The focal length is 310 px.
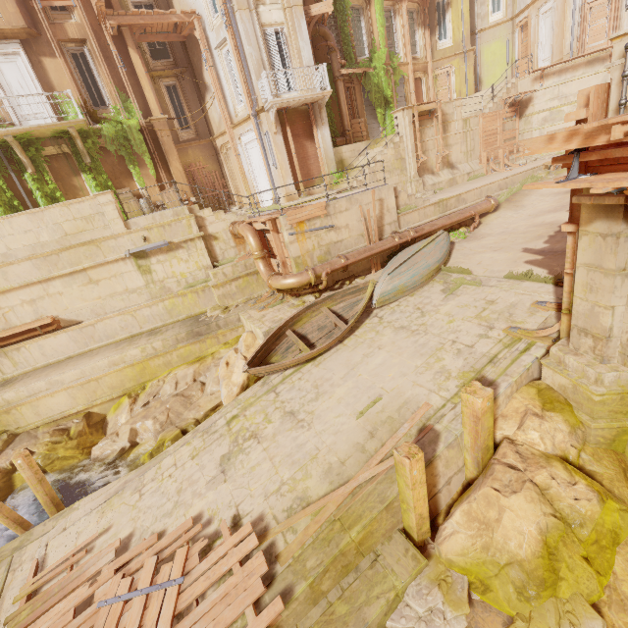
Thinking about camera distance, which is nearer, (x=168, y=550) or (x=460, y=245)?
(x=168, y=550)

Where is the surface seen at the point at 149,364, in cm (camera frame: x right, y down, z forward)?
(-648, 199, 1238)

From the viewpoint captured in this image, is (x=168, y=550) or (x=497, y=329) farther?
(x=497, y=329)

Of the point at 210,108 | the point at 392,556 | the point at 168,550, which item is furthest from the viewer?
the point at 210,108

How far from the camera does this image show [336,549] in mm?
5457

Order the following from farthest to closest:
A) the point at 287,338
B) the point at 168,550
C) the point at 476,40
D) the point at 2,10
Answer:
1. the point at 476,40
2. the point at 2,10
3. the point at 287,338
4. the point at 168,550

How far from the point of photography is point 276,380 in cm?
1023

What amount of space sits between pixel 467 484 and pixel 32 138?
21177 mm

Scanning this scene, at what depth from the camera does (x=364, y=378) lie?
346 inches

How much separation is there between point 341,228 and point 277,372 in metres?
6.32

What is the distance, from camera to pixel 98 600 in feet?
20.2

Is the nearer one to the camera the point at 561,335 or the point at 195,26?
the point at 561,335

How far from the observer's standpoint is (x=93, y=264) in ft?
40.9

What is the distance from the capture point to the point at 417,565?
18.0 feet

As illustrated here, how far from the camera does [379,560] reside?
18.8ft

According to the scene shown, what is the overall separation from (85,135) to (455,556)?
68.8 feet

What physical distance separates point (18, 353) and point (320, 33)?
21.6 metres

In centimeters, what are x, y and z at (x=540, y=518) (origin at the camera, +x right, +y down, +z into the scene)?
(377, 341, 523)

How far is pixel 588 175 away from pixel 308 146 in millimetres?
14937

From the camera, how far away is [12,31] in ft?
44.0

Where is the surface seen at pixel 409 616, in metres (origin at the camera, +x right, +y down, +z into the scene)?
(1.60, 5.05, 5.24)

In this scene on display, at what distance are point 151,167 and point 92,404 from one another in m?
12.2

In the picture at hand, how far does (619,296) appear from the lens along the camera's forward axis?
17.2 feet
